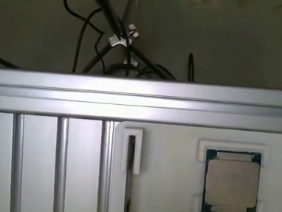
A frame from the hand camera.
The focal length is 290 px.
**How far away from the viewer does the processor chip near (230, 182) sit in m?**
0.228 m

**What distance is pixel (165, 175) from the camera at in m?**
0.242 m

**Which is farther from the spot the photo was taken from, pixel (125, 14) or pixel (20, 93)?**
Pixel (125, 14)

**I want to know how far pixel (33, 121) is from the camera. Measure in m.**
0.257 m

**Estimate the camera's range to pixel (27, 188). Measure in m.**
0.255 m

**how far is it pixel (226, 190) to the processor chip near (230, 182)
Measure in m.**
0.007 m

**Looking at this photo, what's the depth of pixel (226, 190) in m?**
0.228 m

